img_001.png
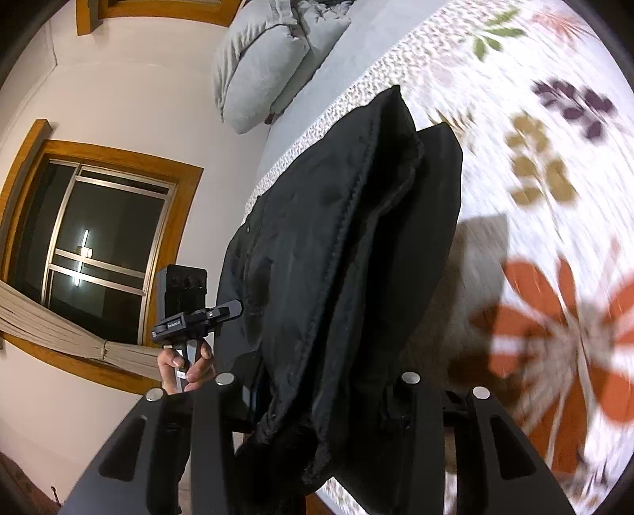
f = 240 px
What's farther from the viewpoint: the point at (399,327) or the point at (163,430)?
The point at (399,327)

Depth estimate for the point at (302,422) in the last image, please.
7.2 cm

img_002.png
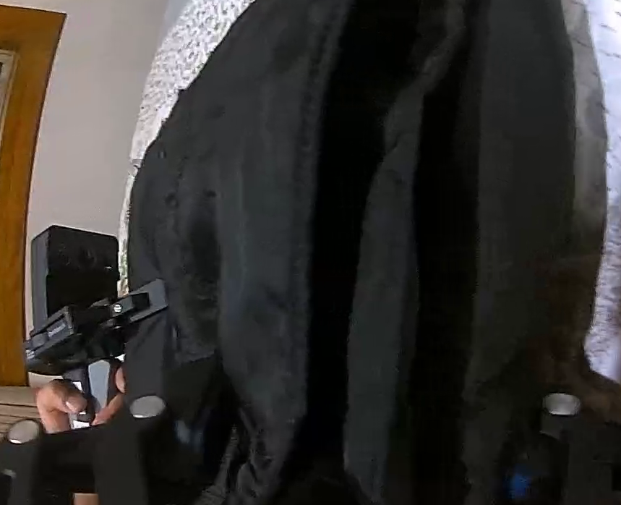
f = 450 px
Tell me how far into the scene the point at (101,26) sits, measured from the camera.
138.4 cm

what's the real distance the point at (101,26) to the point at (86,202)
66.6 cm

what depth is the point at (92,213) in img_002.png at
145.8 cm

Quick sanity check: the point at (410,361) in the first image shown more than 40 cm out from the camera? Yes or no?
No

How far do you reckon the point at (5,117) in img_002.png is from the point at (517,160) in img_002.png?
172.6 cm

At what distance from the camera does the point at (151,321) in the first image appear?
140.7 cm

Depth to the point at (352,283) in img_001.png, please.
7.4 cm

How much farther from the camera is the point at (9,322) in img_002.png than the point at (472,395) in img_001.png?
127.6 cm

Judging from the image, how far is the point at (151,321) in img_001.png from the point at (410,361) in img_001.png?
176.3 cm

